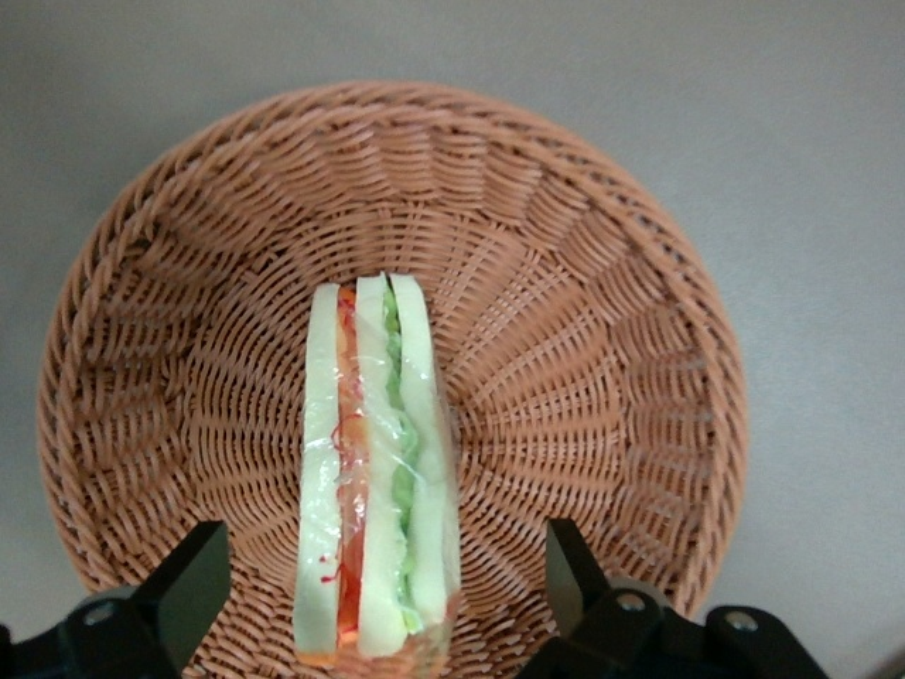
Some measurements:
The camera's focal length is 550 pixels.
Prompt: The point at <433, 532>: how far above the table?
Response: 4.4 in

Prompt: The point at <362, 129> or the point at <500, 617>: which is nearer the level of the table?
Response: the point at <500, 617>

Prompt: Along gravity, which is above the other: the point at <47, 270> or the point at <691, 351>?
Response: the point at <691, 351>

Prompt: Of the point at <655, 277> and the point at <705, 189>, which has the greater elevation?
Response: the point at <655, 277>

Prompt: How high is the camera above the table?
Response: 10.5 in

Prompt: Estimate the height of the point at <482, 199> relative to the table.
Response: 0.7 in

